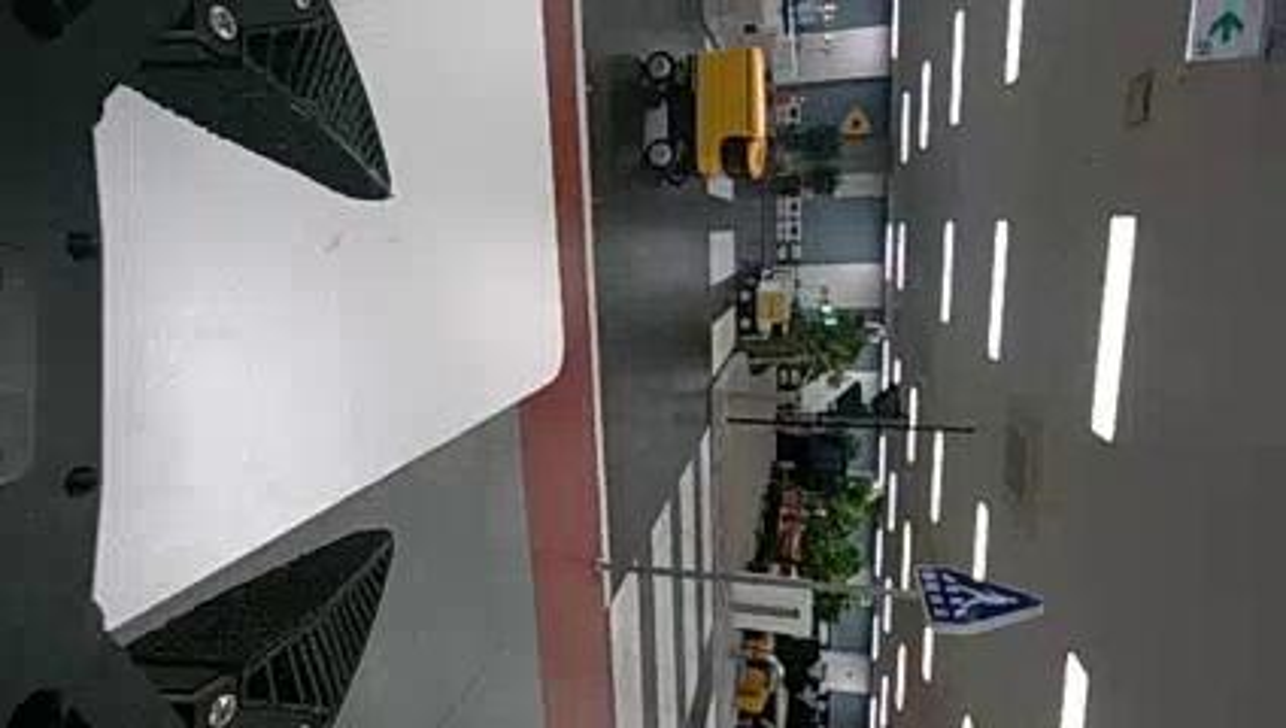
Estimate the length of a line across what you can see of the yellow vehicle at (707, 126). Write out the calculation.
Physical size ≈ 70.1 cm
Edges: (705, 57), (709, 175)
Apparent size = √((709 - 705)² + (175 - 57)²) = 118 px
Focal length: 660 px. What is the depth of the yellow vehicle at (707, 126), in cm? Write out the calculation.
Depth = focal length · physical size / apparent size = 660 · 70.1 / 118 = 392.1 cm
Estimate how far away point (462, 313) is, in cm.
48.6
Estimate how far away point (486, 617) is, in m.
2.273
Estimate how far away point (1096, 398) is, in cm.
380.1
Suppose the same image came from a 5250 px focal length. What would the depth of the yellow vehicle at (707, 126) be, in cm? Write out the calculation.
Depth = focal length · physical size / apparent size = 5250 · 70.1 / 118 = 3118.9 cm
